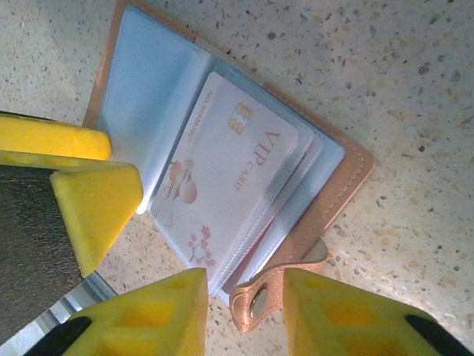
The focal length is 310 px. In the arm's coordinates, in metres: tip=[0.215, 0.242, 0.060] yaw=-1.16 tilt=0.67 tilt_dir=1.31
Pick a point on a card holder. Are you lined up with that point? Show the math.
Card holder: at (139, 89)
Spot straight below the gripper: (303, 241)
Gap right in the image ≈ -0.092 m
Gap up in the image ≈ 0.074 m
Image right, in the arm's axes = (cos(yaw), sin(yaw)) = (cos(-1.16), sin(-1.16)) = (0.399, -0.917)
Image up, in the arm's axes = (-sin(yaw), cos(yaw)) = (0.917, 0.399)
Move = gap right * image right + gap up * image up = -0.092 * (0.399, -0.917) + 0.074 * (0.917, 0.399) = (0.031, 0.114) m
Target = tip + move = (0.215, 0.242) + (0.031, 0.114) = (0.246, 0.356) m
Length of the move = sqrt(0.031^2 + 0.114^2) = 0.118 m
Lined up (within 0.02 m)? 0.118 >= 0.02, so no
